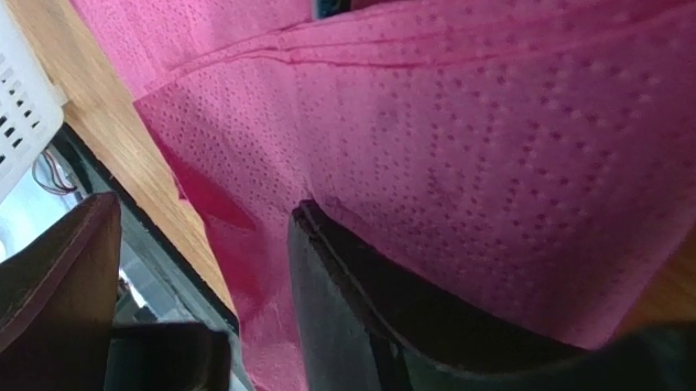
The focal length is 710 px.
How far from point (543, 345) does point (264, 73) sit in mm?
61

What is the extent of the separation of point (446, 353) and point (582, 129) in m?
0.025

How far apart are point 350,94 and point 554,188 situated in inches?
1.26

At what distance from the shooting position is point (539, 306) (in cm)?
9.9

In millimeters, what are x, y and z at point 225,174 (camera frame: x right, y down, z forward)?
(-28, -5, 161)

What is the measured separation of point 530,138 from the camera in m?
0.079

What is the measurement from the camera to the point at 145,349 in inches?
5.36

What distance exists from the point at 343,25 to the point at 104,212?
0.201ft

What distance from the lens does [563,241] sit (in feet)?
0.283

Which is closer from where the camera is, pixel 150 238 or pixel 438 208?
pixel 438 208

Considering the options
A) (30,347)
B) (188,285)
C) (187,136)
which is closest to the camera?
(30,347)

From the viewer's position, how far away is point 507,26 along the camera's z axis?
0.233 ft

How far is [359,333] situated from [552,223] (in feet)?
0.085

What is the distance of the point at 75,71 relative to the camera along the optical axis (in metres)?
0.299

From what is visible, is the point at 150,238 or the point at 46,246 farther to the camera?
the point at 150,238

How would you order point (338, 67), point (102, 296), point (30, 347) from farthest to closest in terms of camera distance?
point (102, 296) → point (338, 67) → point (30, 347)

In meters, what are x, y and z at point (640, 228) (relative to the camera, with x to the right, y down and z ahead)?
(0.028, 0.003, 0.077)

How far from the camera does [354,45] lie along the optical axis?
0.305 ft

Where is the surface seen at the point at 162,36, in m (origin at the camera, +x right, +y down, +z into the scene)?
(-0.040, -0.034, 0.148)

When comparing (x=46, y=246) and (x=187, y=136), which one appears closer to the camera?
(x=46, y=246)

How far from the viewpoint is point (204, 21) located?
0.421 feet

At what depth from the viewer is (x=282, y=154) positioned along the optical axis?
13.2 centimetres
